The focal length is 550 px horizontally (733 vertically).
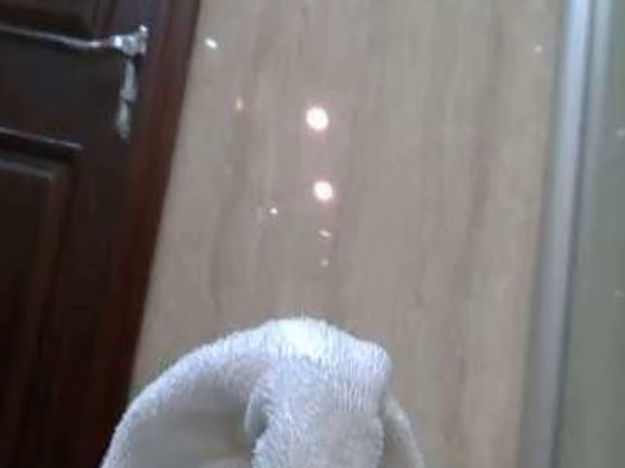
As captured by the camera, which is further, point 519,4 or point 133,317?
point 519,4

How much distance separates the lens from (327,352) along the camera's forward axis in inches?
7.95

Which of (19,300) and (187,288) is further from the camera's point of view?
(19,300)

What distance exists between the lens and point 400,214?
29.77 inches

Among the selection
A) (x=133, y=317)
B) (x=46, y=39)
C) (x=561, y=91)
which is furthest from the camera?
(x=46, y=39)

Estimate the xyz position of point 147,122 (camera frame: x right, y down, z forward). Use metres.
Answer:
(-0.233, -0.117, 0.766)

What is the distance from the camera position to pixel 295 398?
0.617 ft

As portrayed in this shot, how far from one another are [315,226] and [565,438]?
0.37m

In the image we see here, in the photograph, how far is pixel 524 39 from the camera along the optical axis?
0.81m

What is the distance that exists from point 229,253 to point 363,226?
0.603ft

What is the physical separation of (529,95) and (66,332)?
0.73m

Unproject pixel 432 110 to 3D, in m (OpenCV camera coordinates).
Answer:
(0.167, -0.129, 0.788)

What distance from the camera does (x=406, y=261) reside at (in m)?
0.74

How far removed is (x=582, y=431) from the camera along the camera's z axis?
26.33 inches

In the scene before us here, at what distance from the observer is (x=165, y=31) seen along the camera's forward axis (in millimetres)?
798

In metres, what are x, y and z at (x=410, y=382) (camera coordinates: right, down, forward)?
(0.127, 0.147, 0.709)

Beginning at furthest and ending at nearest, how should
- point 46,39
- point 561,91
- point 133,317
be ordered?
1. point 46,39
2. point 561,91
3. point 133,317

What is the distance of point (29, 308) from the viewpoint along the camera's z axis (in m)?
0.83

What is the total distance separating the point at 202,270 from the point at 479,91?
431 mm

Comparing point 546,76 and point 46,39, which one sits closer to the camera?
point 546,76

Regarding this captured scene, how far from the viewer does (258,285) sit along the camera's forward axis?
2.408 feet

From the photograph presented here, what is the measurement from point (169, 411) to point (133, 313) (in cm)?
52.2

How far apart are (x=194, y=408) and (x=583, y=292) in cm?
61.9
